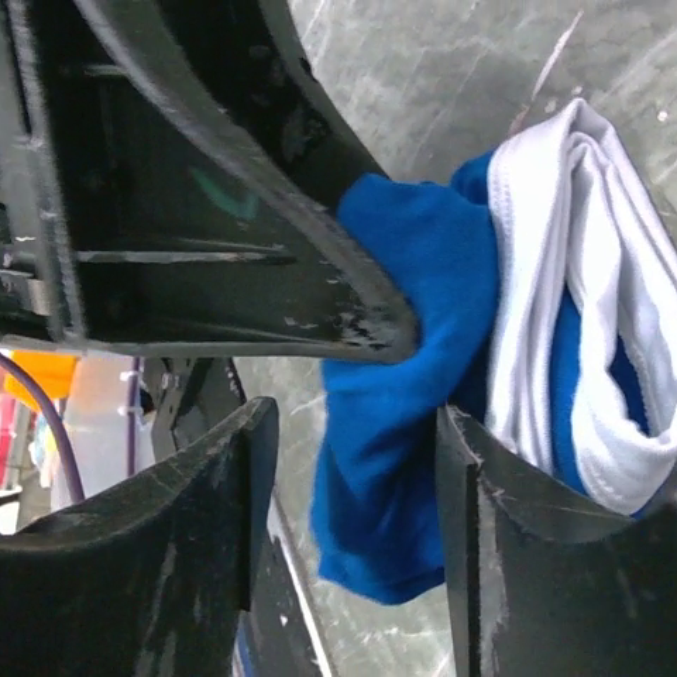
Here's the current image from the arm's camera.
* **the blue cloth located at (421, 226) offset from gripper (L/R) (m; count right as positive):** 0.015
* **gripper advance needed to reach the blue cloth located at (421, 226) (m):** 0.028
